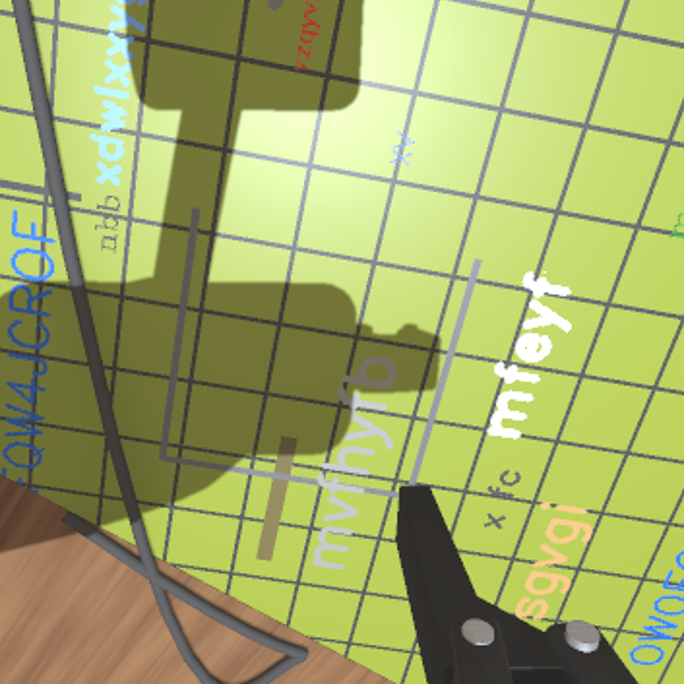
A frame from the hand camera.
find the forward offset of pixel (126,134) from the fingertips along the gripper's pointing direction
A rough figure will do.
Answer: About 0.10 metres
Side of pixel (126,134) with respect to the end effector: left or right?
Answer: Left
